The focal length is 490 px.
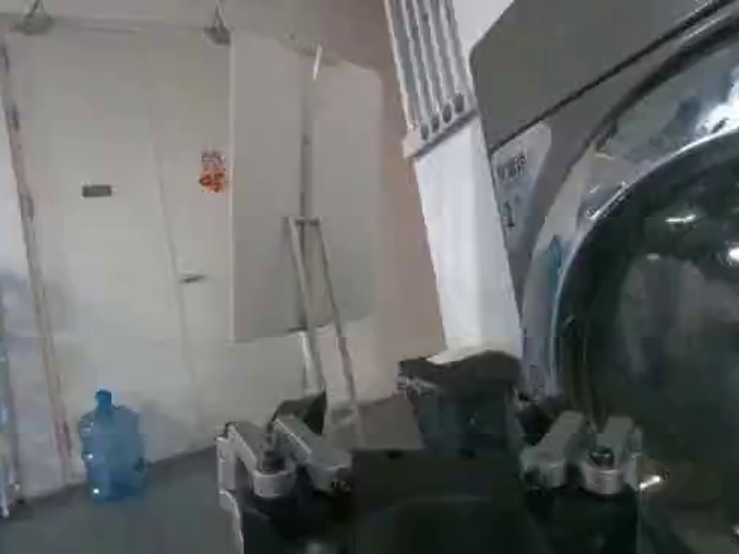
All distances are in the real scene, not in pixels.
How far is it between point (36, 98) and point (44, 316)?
1.31m

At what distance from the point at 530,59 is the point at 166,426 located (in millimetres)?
3064

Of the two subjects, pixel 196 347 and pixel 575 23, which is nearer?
pixel 575 23

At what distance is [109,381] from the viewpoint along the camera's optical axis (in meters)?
2.93

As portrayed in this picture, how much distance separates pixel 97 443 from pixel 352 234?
1939 mm

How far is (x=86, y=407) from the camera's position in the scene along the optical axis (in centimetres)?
286.8

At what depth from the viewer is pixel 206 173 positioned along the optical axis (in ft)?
10.94

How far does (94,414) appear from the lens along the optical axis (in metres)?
2.79

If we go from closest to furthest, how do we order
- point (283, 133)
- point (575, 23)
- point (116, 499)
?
point (575, 23) → point (283, 133) → point (116, 499)

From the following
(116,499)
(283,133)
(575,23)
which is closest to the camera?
(575,23)

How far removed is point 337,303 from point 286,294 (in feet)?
0.74

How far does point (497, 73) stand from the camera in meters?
0.57

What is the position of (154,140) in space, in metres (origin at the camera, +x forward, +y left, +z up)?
(3.238, 1.378, 0.874)

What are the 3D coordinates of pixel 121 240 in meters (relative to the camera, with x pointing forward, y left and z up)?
(3.080, 1.512, 0.224)

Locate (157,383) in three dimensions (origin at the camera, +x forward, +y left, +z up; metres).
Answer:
(3.024, 1.278, -0.641)

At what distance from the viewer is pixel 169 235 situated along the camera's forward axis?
318.3 cm

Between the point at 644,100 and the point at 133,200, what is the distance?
3236mm

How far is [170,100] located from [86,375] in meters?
1.81

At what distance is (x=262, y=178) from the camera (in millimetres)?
1518

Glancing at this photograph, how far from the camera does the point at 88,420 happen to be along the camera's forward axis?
109.68 inches

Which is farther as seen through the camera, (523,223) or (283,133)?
(283,133)

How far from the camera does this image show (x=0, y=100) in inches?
116.76
